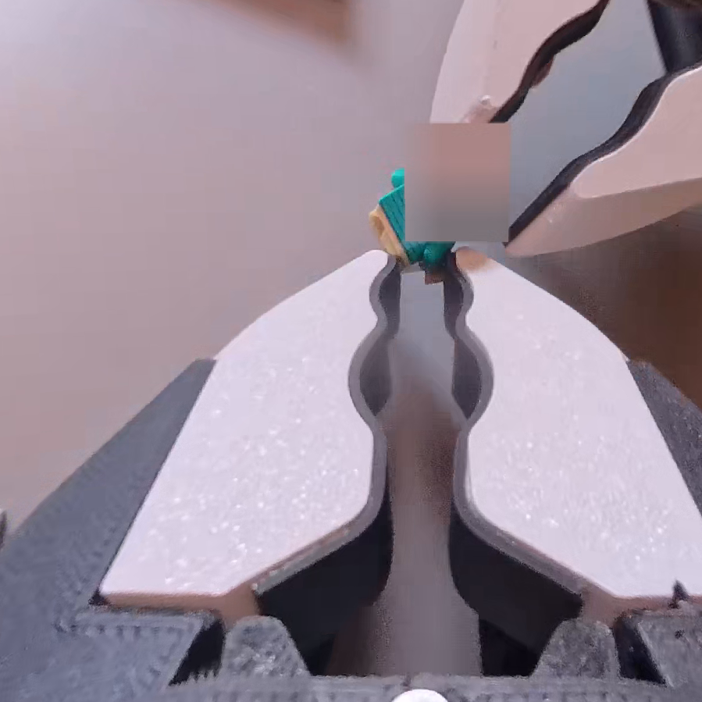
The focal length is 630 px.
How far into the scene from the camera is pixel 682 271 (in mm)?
221

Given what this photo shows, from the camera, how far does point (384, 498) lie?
7.7 centimetres

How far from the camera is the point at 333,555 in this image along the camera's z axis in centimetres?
7.1

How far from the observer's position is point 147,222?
142mm

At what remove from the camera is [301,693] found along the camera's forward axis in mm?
55

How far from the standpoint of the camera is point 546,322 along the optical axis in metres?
0.100

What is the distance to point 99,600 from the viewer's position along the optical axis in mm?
69

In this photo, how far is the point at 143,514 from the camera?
0.077m
